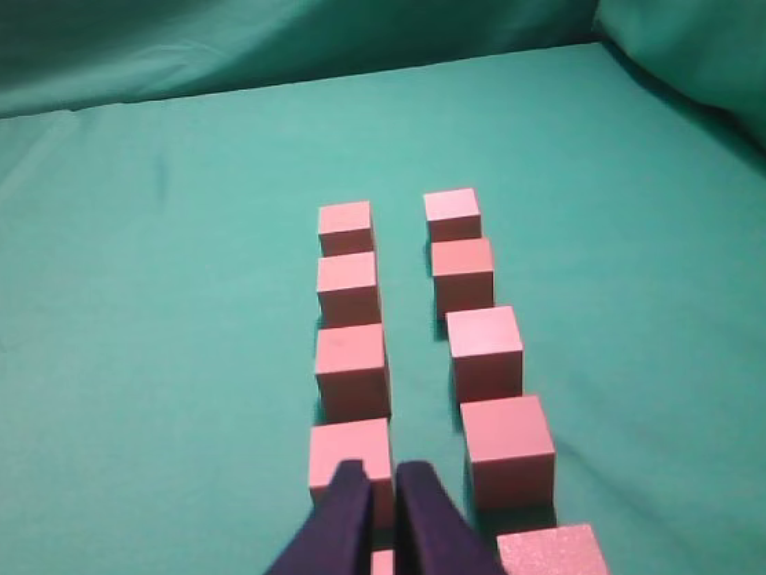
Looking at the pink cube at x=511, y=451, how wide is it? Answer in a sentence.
The width across the pink cube at x=511, y=451 works out to 1.1 in.
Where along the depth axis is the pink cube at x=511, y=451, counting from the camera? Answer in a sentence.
The z-distance from the camera to the pink cube at x=511, y=451 is 9.3 in.
